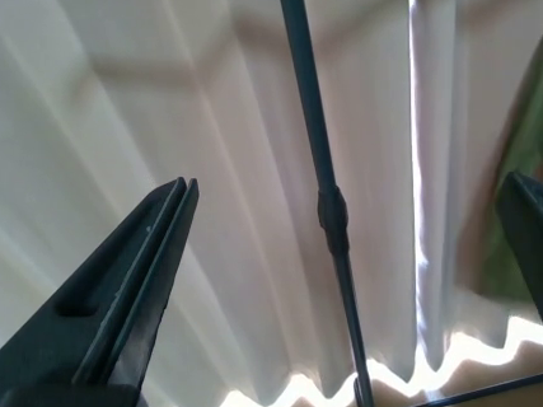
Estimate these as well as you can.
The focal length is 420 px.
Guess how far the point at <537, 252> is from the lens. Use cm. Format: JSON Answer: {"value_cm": 12.9}
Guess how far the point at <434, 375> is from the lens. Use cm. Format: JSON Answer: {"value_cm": 108.6}
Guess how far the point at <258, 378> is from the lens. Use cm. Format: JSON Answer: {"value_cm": 104.0}
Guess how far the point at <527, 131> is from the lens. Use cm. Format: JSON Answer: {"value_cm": 57.3}
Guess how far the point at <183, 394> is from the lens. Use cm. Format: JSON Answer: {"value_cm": 106.9}
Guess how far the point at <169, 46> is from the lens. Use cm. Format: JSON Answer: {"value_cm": 54.8}
